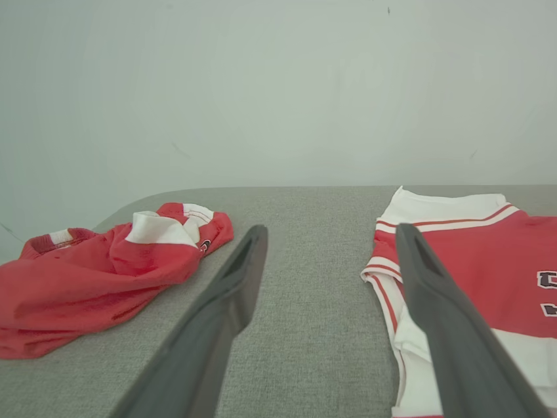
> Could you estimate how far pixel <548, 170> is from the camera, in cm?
55.9
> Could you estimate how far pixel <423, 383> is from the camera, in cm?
17.0
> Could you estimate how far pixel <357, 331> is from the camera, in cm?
22.6
